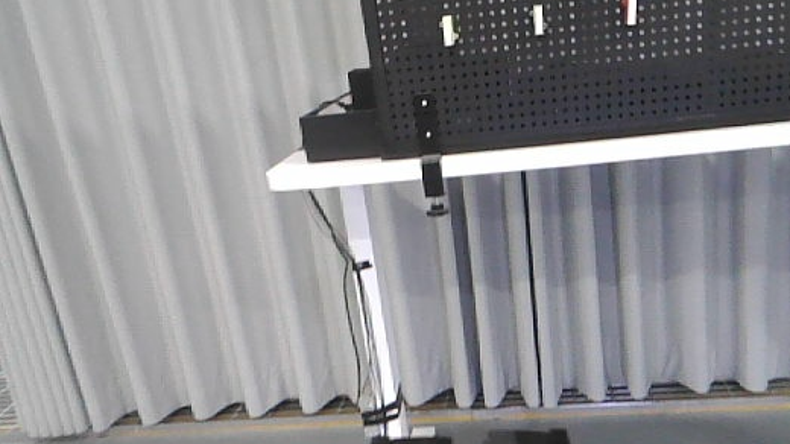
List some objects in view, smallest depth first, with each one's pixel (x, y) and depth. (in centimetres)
1. metal clamp: [426, 119], 109.1 cm
2. black box: [325, 134], 113.7 cm

